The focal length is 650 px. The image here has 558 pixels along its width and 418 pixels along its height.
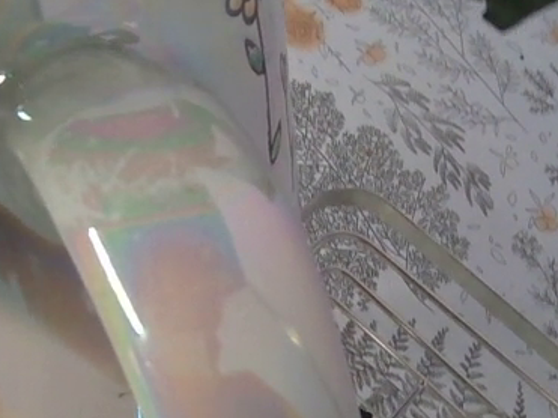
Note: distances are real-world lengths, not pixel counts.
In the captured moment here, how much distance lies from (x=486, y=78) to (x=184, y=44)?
1.186ft

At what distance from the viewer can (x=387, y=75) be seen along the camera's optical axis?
0.400 m

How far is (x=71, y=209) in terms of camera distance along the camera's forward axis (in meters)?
0.061

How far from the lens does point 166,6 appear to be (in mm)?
78

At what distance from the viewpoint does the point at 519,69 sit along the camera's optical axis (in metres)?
0.412

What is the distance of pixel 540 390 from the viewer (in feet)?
1.071

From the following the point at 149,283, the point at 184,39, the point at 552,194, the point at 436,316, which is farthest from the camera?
the point at 552,194

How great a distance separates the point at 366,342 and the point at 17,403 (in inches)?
9.98

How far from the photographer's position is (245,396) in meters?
0.058

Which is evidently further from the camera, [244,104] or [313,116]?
[313,116]

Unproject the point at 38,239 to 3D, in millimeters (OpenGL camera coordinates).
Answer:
(-31, -4, -83)

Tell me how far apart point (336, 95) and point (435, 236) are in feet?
0.343

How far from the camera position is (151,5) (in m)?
0.077

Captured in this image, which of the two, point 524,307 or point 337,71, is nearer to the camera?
point 524,307

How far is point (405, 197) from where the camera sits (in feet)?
1.201

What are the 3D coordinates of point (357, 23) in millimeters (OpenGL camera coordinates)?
(50, 118, -416)

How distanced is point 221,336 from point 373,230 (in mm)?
304

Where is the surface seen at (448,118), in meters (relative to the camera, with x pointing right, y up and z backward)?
(0.103, 0.055, -0.392)

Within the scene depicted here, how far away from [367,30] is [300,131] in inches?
3.50

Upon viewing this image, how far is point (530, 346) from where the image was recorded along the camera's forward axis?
1.102ft

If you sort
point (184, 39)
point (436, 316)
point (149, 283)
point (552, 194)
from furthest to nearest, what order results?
point (552, 194), point (436, 316), point (184, 39), point (149, 283)

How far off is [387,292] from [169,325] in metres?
0.294
